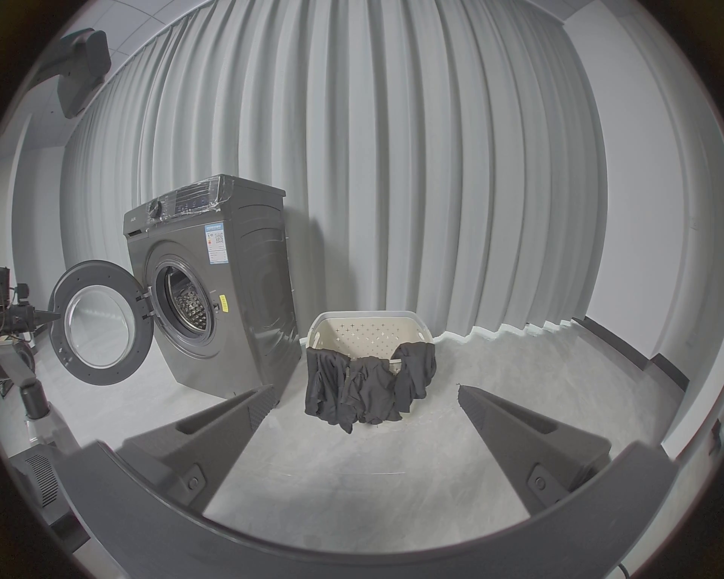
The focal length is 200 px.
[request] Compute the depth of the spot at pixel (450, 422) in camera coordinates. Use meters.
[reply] roughly 0.618 meters
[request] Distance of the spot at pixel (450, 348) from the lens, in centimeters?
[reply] roughly 106.9 centimeters
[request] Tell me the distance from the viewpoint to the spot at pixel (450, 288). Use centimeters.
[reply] roughly 105.8 centimeters
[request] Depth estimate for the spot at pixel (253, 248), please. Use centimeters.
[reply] roughly 57.5 centimeters
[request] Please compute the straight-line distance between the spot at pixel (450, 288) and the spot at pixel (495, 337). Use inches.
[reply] roughly 20.0 inches
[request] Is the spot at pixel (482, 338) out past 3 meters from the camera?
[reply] no
